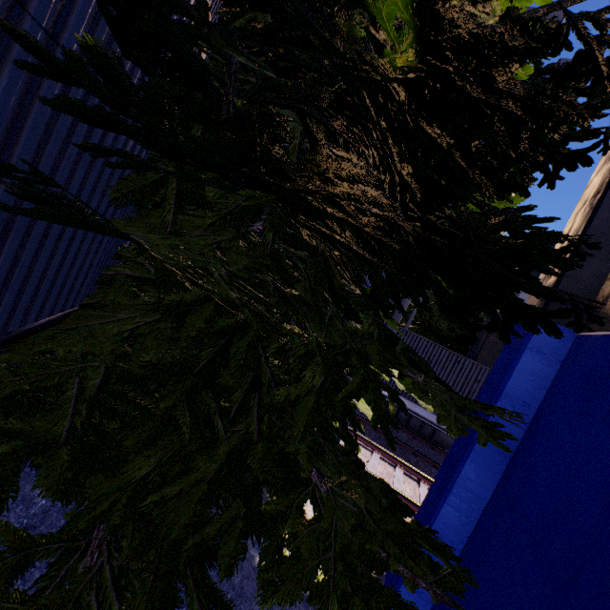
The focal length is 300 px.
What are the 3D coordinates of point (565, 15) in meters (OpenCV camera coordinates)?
(1.18, -1.31, 1.38)

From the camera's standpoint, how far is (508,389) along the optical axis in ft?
14.5

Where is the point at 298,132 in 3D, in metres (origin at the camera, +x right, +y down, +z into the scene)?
(-0.07, -2.08, 3.67)

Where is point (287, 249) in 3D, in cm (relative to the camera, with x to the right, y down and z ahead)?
(-25, -78, 428)

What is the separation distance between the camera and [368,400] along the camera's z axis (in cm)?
259

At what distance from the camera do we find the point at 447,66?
6.26ft

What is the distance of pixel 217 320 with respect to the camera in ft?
12.4

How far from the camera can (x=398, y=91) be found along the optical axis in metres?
2.52

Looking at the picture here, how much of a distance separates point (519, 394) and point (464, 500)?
1.75 metres

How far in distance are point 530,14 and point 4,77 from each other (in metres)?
2.38

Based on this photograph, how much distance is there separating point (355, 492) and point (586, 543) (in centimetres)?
191

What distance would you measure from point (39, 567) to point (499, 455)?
582 cm

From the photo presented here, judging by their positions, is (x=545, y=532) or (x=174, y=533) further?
(x=545, y=532)

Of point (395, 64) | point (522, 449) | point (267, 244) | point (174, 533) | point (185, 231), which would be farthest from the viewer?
point (522, 449)

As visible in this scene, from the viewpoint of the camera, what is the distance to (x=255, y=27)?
3621mm

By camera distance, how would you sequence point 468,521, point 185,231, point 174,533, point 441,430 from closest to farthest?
point 174,533
point 185,231
point 468,521
point 441,430

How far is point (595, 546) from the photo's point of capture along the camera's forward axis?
2.38 metres

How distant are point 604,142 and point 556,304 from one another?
2232 millimetres

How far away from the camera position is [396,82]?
96.0 inches

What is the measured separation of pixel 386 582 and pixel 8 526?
576cm

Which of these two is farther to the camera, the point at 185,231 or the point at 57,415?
the point at 185,231

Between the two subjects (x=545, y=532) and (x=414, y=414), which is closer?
(x=545, y=532)

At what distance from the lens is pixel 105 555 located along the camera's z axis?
6.14ft
